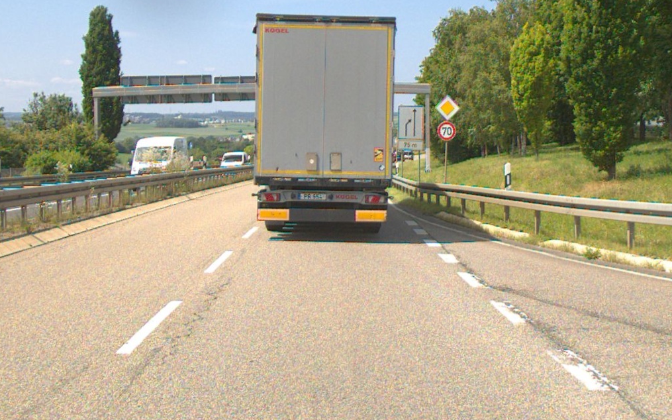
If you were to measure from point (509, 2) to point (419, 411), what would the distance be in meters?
58.7

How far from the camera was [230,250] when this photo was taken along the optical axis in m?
18.7

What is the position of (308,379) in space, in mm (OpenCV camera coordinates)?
(-193, 1133, 7598)

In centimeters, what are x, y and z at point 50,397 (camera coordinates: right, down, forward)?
(-183, 115, 694)

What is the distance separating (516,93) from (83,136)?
35.7 metres

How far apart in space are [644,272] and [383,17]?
6.76 meters

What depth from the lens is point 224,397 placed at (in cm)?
698

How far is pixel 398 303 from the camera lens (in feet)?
38.3

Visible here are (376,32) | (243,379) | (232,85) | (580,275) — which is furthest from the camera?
(232,85)

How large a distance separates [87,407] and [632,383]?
374 centimetres

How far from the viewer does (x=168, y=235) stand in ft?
69.1

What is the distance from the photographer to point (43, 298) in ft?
38.6

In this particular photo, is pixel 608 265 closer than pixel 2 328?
No

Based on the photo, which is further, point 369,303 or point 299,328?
point 369,303

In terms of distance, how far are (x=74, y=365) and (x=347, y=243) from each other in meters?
11.6

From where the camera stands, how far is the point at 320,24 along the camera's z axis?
18830 mm

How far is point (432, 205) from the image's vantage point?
1236 inches

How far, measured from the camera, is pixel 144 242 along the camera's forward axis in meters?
19.3

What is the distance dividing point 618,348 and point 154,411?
13.7 feet

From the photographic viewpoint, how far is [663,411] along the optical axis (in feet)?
22.2

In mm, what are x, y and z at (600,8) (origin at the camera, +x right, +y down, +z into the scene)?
(7961, -5792, 31895)

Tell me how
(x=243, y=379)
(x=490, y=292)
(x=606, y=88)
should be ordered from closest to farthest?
(x=243, y=379)
(x=490, y=292)
(x=606, y=88)
